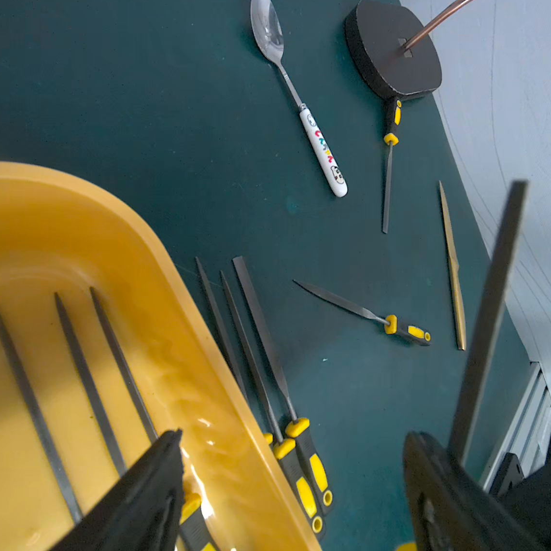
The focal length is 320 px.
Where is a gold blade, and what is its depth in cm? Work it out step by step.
Position in the image: (446, 219)
Edge pixels: (445, 195), (463, 350)
Apparent span = sqrt((463 - 445)**2 + (350 - 195)**2) = 156 px
True span ~ 19.5 cm
Depth = focal length * true span / apparent span = 320 * 19.5 / 156 = 40.0 cm
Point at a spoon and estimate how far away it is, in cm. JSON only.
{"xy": [266, 28], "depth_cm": 28.6}
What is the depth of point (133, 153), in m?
0.202
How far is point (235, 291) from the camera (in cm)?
22.3
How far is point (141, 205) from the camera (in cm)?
19.7
